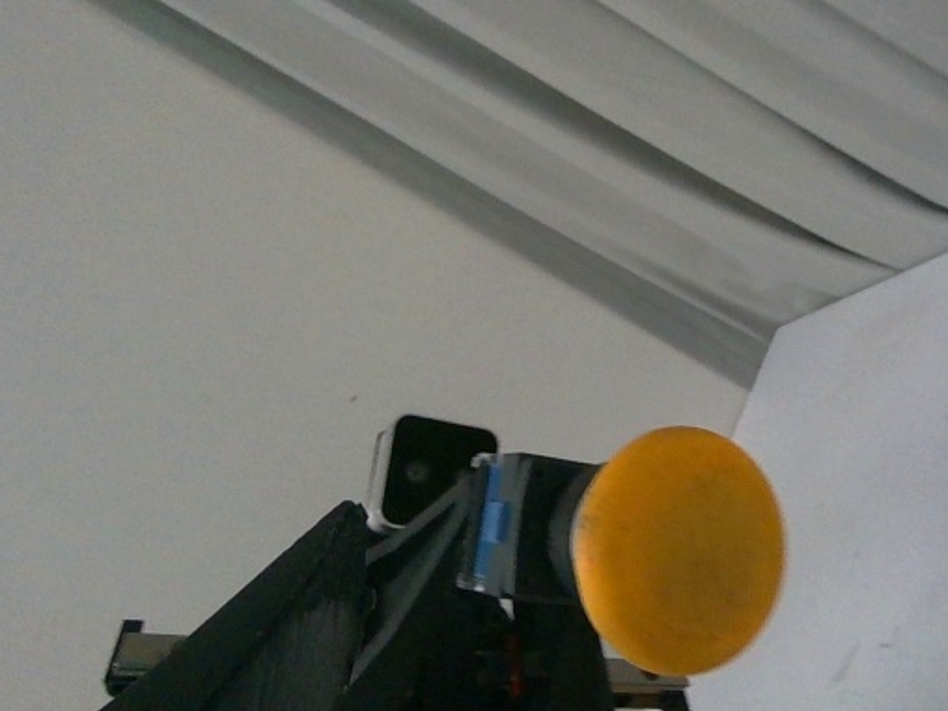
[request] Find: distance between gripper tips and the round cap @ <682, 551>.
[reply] 21 millimeters
